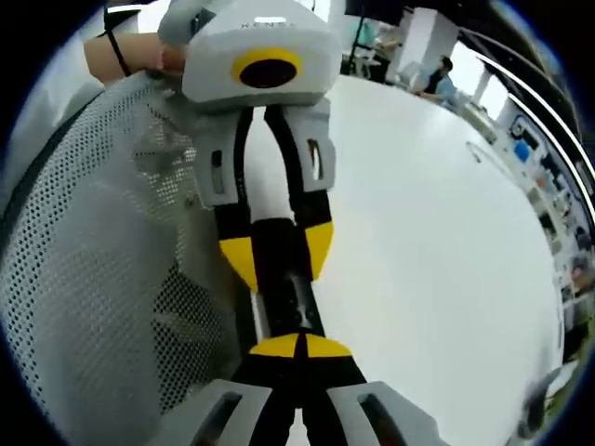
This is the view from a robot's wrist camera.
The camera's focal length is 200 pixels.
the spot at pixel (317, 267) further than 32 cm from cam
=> No.
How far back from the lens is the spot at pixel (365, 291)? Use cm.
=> About 16 cm.
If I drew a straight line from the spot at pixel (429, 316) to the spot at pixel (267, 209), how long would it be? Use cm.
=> Around 19 cm.
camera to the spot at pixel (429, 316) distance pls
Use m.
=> Its depth is about 0.15 m.
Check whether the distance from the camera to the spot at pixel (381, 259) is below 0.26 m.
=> Yes.
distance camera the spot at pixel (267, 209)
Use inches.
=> I'd say 7 in.
